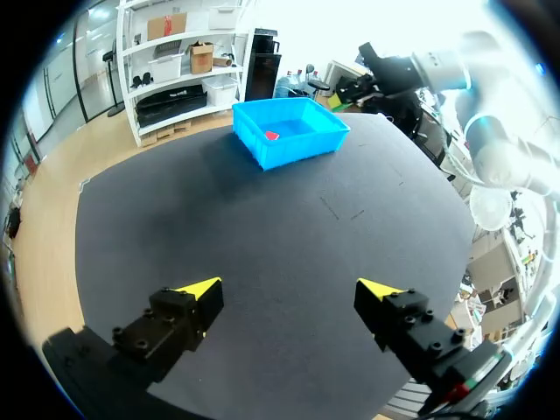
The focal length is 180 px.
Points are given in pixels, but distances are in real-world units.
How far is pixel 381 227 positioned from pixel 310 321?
22.7 cm

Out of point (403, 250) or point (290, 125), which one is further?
point (290, 125)

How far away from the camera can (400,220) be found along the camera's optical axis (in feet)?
1.168

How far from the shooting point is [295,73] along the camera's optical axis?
5.858 feet

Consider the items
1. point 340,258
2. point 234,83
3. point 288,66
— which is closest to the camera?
point 340,258

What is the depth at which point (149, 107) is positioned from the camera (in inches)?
42.40

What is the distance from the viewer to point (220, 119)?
1.608 metres

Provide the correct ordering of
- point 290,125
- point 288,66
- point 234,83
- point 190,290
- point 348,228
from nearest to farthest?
point 190,290 < point 348,228 < point 290,125 < point 234,83 < point 288,66

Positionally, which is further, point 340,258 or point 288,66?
point 288,66

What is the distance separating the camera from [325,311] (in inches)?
8.96

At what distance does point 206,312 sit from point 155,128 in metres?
1.822

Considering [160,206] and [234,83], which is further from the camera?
[234,83]

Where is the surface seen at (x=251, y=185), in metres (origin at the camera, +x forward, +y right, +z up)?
(0.318, -0.065, 0.050)

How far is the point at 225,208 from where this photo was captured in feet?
0.928

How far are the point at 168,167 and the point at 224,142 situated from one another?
13.6 cm

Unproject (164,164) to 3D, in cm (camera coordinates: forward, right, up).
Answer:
(30.5, -25.5, 10.3)

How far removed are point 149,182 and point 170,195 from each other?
2.62 inches

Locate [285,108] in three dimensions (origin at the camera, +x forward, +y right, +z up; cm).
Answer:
(42.4, -0.7, 27.4)

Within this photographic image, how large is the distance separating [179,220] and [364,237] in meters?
0.314

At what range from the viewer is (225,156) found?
34.6 centimetres

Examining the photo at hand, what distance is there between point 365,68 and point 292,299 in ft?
9.859

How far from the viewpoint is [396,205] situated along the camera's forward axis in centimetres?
38.2

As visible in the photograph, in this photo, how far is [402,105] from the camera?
1278 mm
